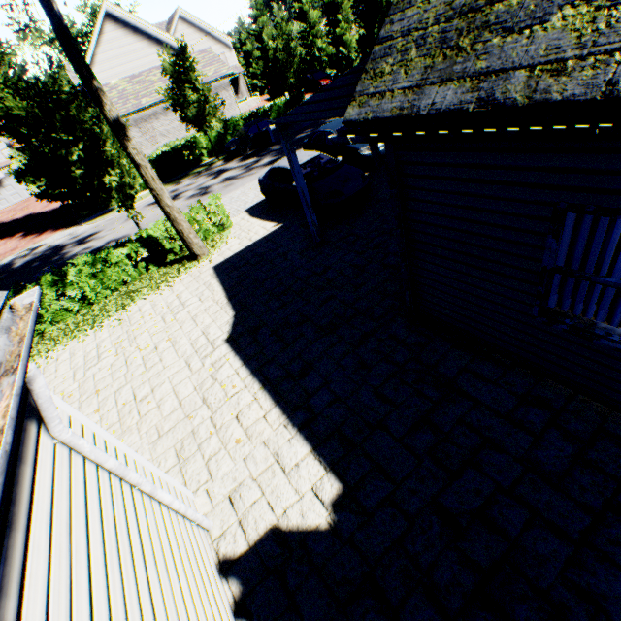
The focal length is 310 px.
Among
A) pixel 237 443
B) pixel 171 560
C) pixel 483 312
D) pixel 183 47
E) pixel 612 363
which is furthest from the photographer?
pixel 183 47

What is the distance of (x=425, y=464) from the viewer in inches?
156

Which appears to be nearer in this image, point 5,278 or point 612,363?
point 612,363

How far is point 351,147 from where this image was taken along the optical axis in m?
12.4

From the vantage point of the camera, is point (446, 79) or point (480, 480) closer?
point (446, 79)

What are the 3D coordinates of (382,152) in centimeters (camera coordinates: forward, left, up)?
(1223, -285, 621)

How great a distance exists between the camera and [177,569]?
9.91ft

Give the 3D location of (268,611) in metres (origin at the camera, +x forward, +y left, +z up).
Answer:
(3.36, 0.46, -3.26)

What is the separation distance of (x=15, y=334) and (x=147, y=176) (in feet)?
27.7

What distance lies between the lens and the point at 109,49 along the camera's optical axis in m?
28.3

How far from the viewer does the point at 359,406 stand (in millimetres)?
4875

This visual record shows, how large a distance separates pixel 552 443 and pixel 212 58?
36372 mm

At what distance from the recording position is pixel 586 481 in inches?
133

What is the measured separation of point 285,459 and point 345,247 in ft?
19.1

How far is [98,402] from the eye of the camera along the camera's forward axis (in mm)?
6883

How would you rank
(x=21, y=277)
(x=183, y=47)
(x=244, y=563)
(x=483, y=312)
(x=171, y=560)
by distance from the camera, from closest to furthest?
(x=171, y=560), (x=244, y=563), (x=483, y=312), (x=21, y=277), (x=183, y=47)

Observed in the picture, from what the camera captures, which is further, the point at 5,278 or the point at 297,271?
the point at 5,278

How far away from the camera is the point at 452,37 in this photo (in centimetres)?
320

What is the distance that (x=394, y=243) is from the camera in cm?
809

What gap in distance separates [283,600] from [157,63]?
4138cm

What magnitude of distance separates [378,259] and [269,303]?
2.94 m

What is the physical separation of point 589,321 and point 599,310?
0.15 meters

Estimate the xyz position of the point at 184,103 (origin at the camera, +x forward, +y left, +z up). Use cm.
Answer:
(2038, 825, 1359)
